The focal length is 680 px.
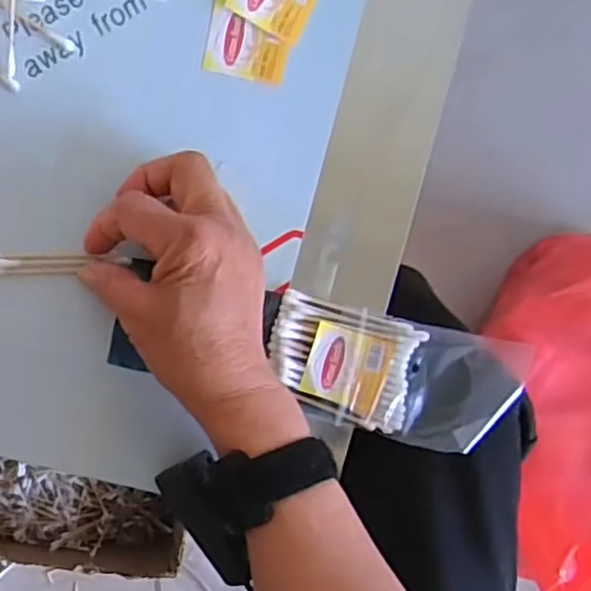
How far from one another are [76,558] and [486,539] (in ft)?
1.419

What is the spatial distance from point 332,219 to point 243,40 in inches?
4.16

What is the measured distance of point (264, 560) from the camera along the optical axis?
293mm

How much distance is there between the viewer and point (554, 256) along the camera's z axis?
0.881 m

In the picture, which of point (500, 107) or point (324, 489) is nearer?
point (324, 489)

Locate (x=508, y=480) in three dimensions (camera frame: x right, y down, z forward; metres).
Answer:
(0.113, 0.103, 0.383)

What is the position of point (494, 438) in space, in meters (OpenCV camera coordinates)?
(0.103, 0.079, 0.378)

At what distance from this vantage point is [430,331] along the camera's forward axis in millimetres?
391

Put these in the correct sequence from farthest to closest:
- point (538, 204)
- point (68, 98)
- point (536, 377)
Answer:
1. point (538, 204)
2. point (536, 377)
3. point (68, 98)

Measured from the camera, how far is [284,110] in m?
0.400

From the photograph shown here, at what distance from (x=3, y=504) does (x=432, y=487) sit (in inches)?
19.79

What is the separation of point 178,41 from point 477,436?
0.262 m

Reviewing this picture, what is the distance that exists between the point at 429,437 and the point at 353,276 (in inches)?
3.84

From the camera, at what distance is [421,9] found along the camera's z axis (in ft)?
1.349

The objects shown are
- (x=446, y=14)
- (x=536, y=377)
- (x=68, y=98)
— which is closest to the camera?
(x=68, y=98)

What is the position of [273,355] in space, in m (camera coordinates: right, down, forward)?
(-0.013, 0.035, 0.380)

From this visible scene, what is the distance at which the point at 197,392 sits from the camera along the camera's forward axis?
30.9 centimetres

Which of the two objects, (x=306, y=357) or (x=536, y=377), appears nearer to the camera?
(x=306, y=357)

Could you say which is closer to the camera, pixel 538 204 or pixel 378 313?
pixel 378 313

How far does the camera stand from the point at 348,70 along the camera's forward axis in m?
0.409

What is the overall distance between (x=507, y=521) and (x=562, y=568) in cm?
31.5

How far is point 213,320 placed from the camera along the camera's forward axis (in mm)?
314

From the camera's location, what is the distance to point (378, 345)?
0.384 m
